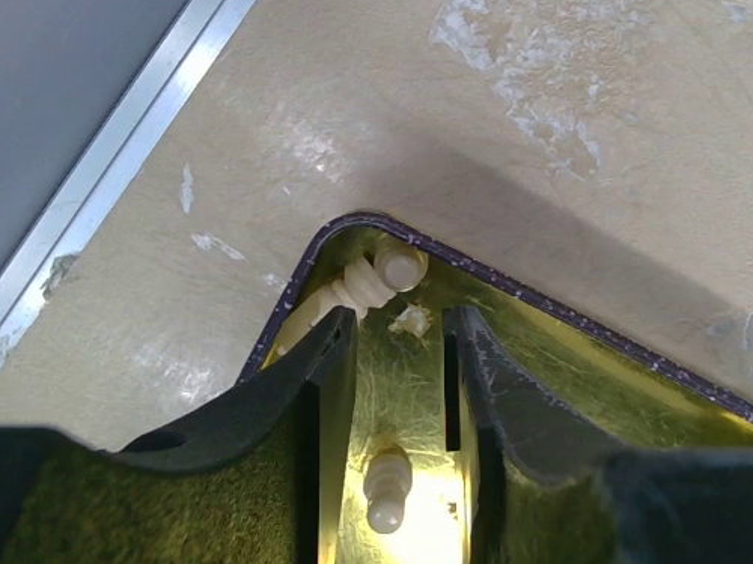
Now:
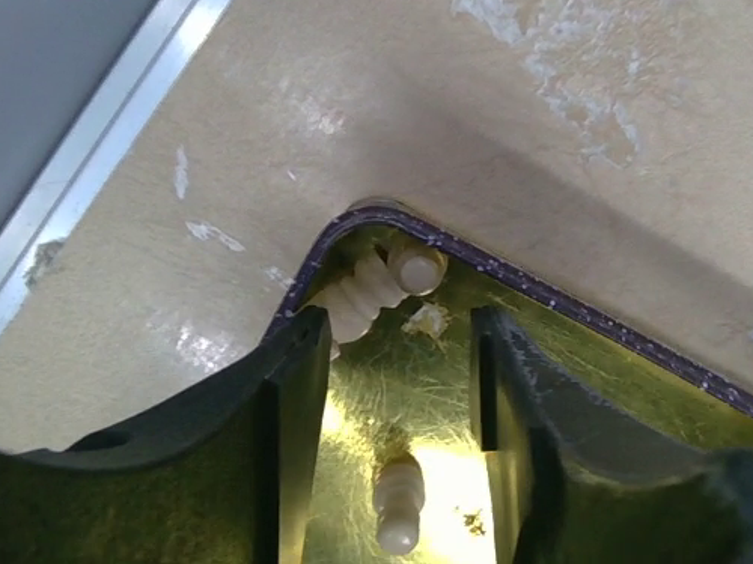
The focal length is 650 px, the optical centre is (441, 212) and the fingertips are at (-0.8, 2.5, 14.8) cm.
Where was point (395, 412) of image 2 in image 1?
[383, 407]
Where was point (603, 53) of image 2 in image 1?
[565, 77]
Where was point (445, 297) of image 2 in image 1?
[427, 298]
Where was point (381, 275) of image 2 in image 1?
[368, 278]
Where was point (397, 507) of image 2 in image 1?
[386, 490]
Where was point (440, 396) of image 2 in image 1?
[424, 391]
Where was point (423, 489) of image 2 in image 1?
[411, 476]
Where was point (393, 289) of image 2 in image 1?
[380, 290]
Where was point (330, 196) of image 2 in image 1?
[322, 208]
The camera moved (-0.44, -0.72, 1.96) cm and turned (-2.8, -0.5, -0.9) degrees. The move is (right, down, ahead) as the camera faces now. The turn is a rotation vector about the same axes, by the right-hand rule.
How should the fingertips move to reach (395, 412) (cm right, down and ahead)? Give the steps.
In image 1: (383, 407)
Lens distortion: small
With the camera's turn undone = (383, 407) rotated by (2.8, 0.5, 0.9) degrees = (387, 372)
Parallax in y = 372 − 412 = -40 px
Pixels from centre = 372 − 212 = 160 px
Depth = (focal length × move down − pixels from centre × move ahead) / parallax = (650 × (-0.72) − 160 × 1.96) / (-40) = (-468 − 313.6) / (-40) = -781.6 / (-40) = 19.5 cm
Right of the camera = (x − centre x) × depth / focal length = (395 − 441) × 19.5 / 650 = -1.4 cm
Down from the camera = (y − centre y) × depth / focal length = (412 − 212) × 19.5 / 650 = 6.0 cm
Offset = (right, down, depth) − fingertips = (-1.4, 6.0, 19.5) − (-0.8, 2.5, 14.8) = (-0.6, 3.5, 4.7) cm
Between the fingers? no
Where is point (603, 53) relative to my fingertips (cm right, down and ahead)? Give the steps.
In image 1: (565, 77)
Lens distortion: small
With the camera's turn undone = (565, 77) rotated by (2.8, 0.5, 0.9) degrees = (575, 45)
Parallax in x = 575 − 603 = -28 px
Pixels from centre = 575 − 441 = 134 px
Depth = (focal length × move right − pixels from centre × move ahead) / parallax = (650 × (-0.44) − 134 × 1.96) / (-28) = (-286 − 262.64) / (-28) = -548.64 / (-28) = 19.6 cm
Right of the camera = (x − centre x) × depth / focal length = (603 − 441) × 19.6 / 650 = 4.9 cm
Down from the camera = (y − centre y) × depth / focal length = (53 − 212) × 19.6 / 650 = -4.8 cm
Offset = (right, down, depth) − fingertips = (4.9, -4.8, 19.6) − (-0.8, 2.5, 14.8) = (5.7, -7.3, 4.8) cm
Between the fingers? no
